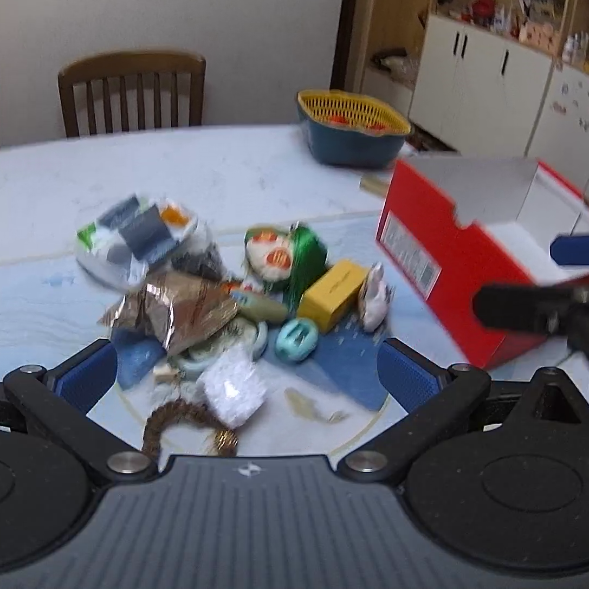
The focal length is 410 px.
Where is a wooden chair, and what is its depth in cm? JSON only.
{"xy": [131, 67], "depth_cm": 111.5}
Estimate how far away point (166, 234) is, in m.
0.406
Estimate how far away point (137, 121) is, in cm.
125.0
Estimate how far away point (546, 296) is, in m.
0.111
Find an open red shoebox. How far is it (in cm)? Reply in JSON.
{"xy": [459, 258], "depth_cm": 33.3}
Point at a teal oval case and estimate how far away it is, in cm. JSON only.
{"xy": [296, 340], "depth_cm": 32.4}
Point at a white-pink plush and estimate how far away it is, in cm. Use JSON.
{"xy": [374, 299], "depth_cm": 33.9}
